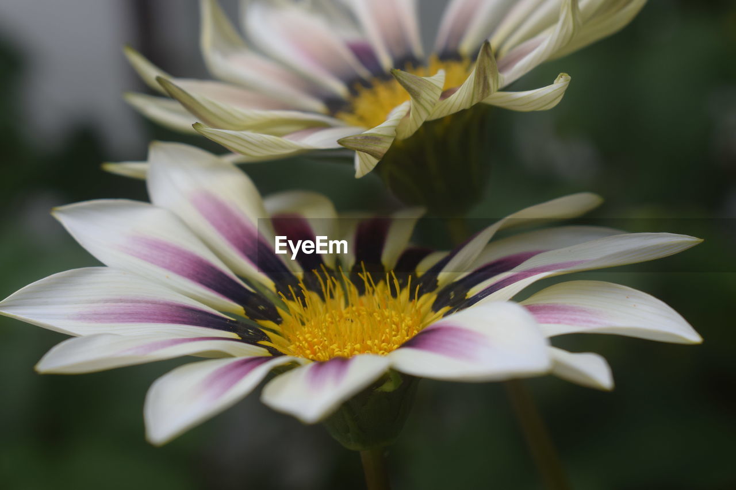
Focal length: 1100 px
**Question:** Give me the depth of the out-of-focus petal at (532, 96). In cm, please. Roughly is fine.
**Answer:** 11 cm

**Question:** The flower base at (441, 163) is how far from the camera? In cm, please. Roughly is fine.
**Answer:** 14 cm

**Question:** Please report the distance between the lens and the pink striped petal at (581, 262). In cm, please. Roughly is fine.
**Answer:** 11 cm

**Question:** What is the distance between the camera and the spot at (535, 363)? In cm, please. Roughly is fine.
**Answer:** 9 cm

